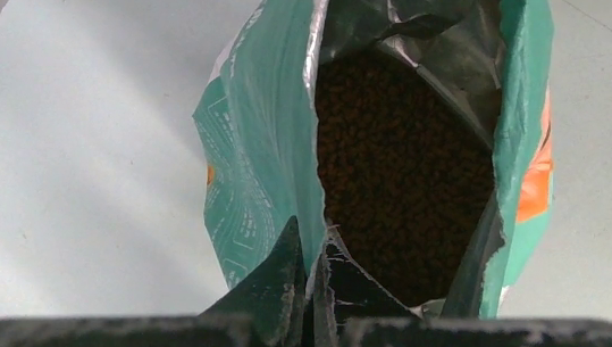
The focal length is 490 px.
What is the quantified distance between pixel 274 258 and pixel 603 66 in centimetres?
39.4

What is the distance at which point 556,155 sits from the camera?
402 mm

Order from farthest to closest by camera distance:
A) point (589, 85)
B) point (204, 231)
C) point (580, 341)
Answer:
point (204, 231) → point (589, 85) → point (580, 341)

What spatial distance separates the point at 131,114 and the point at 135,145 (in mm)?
31

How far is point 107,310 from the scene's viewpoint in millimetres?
507

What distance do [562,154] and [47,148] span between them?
0.50 m

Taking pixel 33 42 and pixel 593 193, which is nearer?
pixel 593 193

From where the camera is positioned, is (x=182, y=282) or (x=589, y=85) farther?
(x=182, y=282)

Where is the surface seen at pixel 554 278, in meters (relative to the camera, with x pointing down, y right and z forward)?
(0.088, 0.210, 0.405)

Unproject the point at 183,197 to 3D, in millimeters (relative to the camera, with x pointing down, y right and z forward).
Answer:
(23, -120, 483)

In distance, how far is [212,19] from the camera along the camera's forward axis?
0.47 m

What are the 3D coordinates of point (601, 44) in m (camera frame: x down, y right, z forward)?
(-0.106, 0.243, 0.391)

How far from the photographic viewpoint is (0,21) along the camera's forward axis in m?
0.53

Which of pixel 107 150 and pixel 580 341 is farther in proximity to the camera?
pixel 107 150

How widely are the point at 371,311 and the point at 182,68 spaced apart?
1.434 ft

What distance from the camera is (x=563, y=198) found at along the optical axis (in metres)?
0.40

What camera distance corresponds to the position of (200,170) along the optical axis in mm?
477

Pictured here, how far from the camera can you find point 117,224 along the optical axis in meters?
0.50

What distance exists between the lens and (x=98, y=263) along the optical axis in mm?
508

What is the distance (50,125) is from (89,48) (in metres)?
0.09

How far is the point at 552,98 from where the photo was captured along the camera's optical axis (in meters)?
0.40

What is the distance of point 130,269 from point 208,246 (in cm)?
9.0

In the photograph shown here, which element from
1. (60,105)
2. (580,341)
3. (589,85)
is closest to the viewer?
(580,341)
